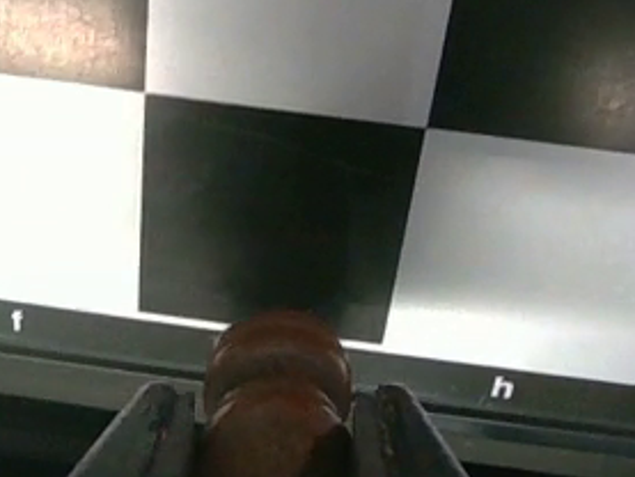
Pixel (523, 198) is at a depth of 105 mm.
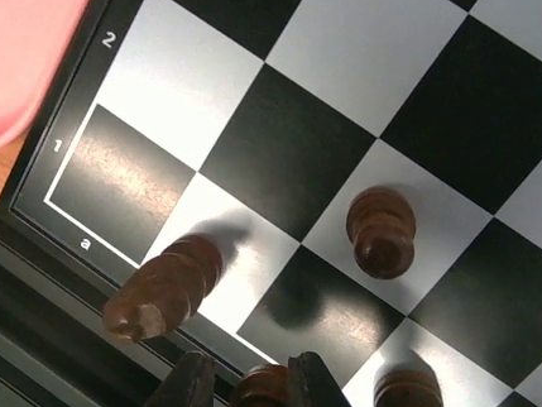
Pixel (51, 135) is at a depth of 130 mm.
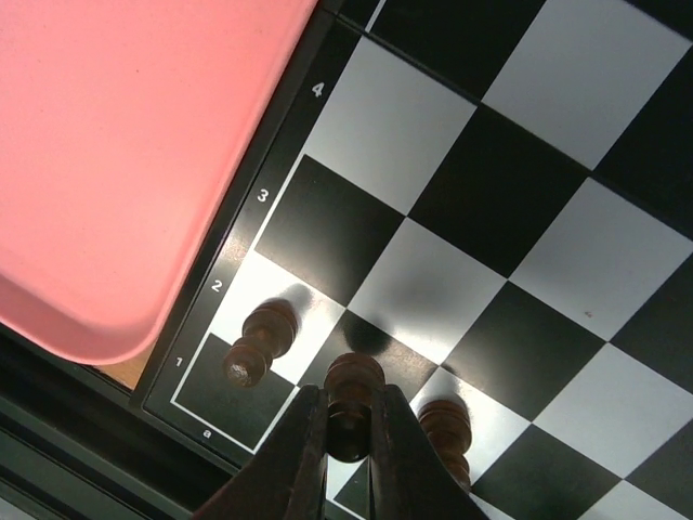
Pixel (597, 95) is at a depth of 97 mm.
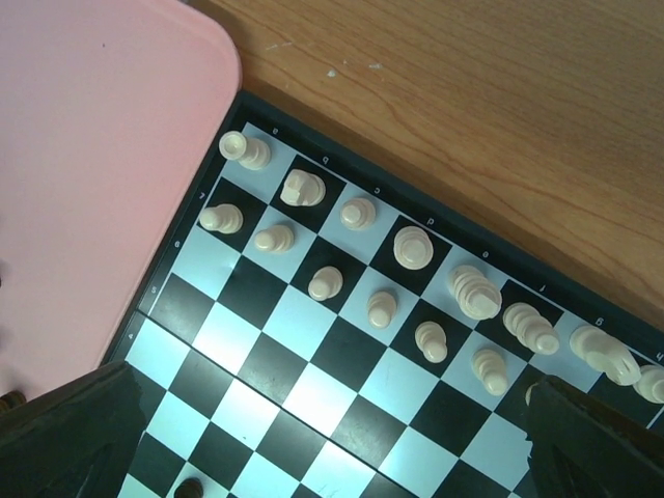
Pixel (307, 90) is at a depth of 229 mm.
